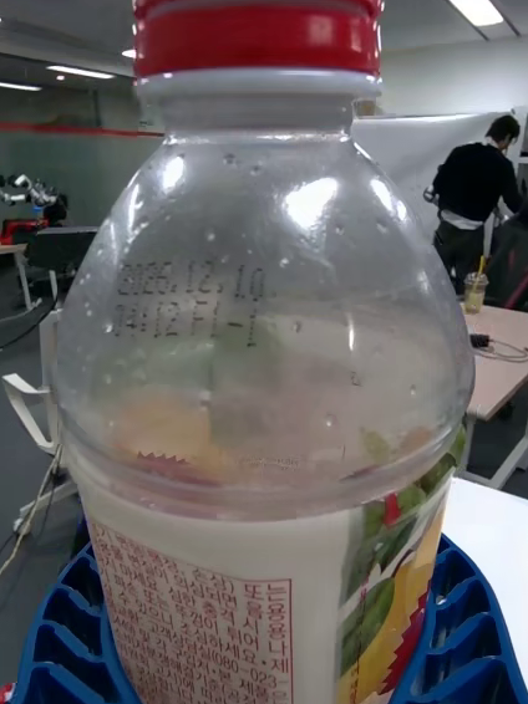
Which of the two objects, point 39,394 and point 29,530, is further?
point 29,530

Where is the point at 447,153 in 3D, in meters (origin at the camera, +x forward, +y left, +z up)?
(5.354, -2.016, 2.179)

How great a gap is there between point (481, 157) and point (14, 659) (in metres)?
3.972

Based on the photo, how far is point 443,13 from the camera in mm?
4973

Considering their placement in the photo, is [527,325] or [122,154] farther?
[122,154]

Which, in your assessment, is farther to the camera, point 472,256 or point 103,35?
point 103,35

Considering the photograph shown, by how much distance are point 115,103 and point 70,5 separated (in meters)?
2.369

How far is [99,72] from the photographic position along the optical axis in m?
6.949

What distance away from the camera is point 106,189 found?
295.11 inches

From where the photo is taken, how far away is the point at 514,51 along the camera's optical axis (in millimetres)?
5519

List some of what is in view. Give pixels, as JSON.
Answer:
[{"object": "PET bottle", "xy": [264, 376]}, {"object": "red screw cap", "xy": [258, 18]}]

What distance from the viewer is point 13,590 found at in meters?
1.693

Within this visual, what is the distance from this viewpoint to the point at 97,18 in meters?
5.348

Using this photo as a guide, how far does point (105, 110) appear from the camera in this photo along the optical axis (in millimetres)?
7288

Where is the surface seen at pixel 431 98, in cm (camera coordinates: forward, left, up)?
(611.2, -209.4, 316.7)

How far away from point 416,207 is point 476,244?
6.766 feet

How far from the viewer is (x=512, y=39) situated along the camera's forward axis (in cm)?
551.1

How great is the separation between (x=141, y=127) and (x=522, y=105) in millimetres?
5387
